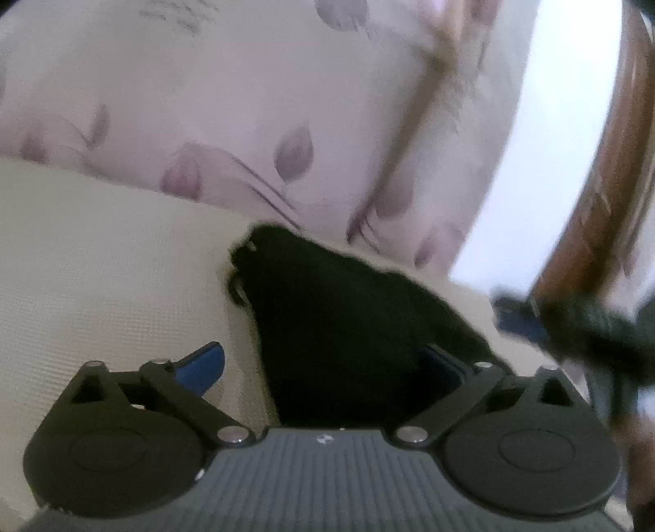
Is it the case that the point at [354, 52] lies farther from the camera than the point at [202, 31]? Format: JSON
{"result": true}
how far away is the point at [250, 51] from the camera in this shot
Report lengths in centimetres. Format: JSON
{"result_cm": 30.8}
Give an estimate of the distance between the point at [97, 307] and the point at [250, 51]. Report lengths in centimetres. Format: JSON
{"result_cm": 34.2}
